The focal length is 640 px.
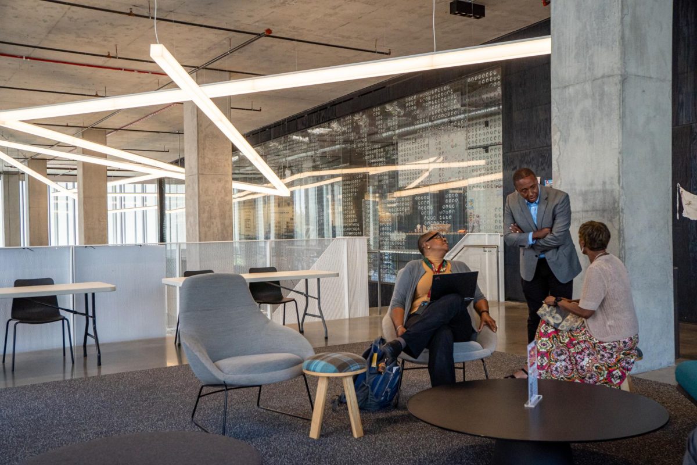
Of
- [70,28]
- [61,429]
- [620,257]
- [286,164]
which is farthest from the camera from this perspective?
[286,164]

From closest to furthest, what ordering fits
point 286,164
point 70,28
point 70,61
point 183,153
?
point 70,28 → point 70,61 → point 286,164 → point 183,153

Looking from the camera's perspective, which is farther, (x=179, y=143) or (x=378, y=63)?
(x=179, y=143)

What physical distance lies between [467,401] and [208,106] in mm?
4256

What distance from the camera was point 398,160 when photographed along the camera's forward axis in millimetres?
12562

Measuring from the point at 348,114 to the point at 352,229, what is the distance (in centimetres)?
251

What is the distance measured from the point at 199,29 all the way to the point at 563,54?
583 cm

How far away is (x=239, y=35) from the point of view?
9.66m

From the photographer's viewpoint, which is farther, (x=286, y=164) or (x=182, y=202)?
(x=182, y=202)

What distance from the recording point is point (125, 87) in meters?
12.6

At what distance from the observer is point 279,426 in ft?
12.8

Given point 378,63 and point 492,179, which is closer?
point 378,63

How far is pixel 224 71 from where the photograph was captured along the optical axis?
11508 millimetres

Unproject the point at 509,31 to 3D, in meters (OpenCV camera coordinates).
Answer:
(2.42, -3.04, 9.73)

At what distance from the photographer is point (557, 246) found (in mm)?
4688

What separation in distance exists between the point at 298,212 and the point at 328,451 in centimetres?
1320

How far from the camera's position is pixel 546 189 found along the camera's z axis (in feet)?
15.9

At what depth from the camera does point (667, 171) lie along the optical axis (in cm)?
510

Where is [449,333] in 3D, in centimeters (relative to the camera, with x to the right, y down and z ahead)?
(62, 62, 397)

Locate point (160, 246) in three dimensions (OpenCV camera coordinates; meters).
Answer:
(-2.17, 0.16, 7.45)

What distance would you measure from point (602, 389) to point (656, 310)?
2.06m

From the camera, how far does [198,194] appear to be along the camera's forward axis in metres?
11.7

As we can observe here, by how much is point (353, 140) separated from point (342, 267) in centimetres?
593
